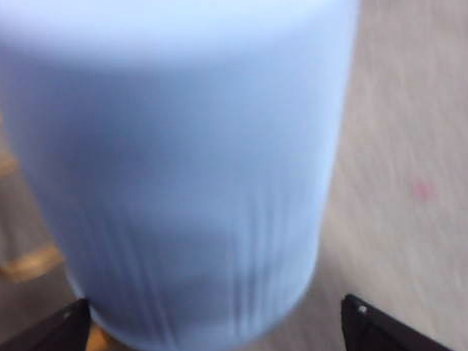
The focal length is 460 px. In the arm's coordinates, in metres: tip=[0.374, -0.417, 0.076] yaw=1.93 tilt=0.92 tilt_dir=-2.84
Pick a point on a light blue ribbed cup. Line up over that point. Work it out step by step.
Light blue ribbed cup: pixel (169, 103)
Where the gripper would land: (216, 312)
Offset right in the image ≈ -0.013 m
Offset up in the image ≈ 0.006 m
Image right, in the arm's axes = (cos(yaw), sin(yaw)) = (cos(1.93), sin(1.93)) = (-0.352, 0.936)
Image up, in the arm's axes = (-sin(yaw), cos(yaw)) = (-0.936, -0.352)
Move = offset right × image right + offset up × image up = -0.013 × (-0.352, 0.936) + 0.006 × (-0.936, -0.352) = (-0.001, -0.014) m
New position = tip + move = (0.374, -0.417) + (-0.001, -0.014) = (0.373, -0.431) m
Length of the move = √((-0.001)² + (-0.014)²) = 0.014 m
Lined up before moving (within 0.02 m)? 0.014 < 0.02, so yes
